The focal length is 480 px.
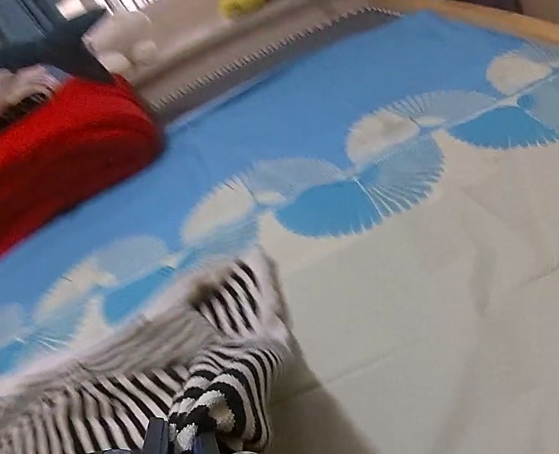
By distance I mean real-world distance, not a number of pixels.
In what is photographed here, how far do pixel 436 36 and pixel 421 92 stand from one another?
12.23 inches

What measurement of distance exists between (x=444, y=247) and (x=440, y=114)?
33.4 centimetres

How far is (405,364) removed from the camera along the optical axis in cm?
41.4

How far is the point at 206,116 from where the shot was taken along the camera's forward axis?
1.24 metres

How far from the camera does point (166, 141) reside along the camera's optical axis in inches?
47.90

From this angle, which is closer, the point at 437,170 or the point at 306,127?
the point at 437,170

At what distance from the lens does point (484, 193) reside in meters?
0.56

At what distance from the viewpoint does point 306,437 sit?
391mm

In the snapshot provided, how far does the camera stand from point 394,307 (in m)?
0.48

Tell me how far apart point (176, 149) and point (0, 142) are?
44.3 centimetres

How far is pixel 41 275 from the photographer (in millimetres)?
907

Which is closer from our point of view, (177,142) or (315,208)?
(315,208)

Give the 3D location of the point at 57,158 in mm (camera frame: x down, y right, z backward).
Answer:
(-177, -511, -1052)

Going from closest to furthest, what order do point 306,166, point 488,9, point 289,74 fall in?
point 306,166 → point 488,9 → point 289,74

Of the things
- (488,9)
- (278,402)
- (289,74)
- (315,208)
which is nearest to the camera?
(278,402)

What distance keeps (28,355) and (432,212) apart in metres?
0.65

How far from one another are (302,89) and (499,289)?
781mm

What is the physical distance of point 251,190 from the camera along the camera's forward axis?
806 mm

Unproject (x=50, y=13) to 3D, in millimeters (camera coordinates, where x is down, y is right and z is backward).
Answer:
(-1018, -965, -1870)

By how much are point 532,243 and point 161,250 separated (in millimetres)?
561

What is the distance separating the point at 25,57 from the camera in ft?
3.70

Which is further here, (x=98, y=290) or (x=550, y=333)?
(x=98, y=290)

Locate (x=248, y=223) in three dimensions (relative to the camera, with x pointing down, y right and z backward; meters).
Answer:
(-0.005, -0.046, -0.726)
